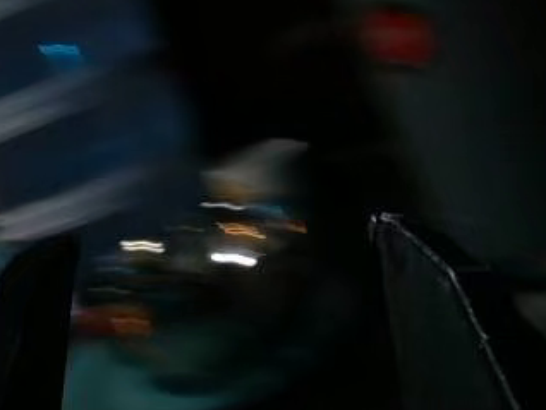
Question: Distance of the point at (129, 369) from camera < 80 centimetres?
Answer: yes

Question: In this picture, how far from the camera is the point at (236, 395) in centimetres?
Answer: 37.5 centimetres

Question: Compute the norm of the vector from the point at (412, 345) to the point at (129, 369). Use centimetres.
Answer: 34.0 centimetres

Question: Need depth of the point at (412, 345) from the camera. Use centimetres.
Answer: 10.2 centimetres

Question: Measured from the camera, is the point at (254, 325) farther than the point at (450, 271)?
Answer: yes

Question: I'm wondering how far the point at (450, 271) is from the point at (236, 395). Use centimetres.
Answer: 30.1 centimetres

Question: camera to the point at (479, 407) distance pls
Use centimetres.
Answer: 8.0 centimetres

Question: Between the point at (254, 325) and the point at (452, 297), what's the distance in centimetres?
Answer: 30.6 centimetres

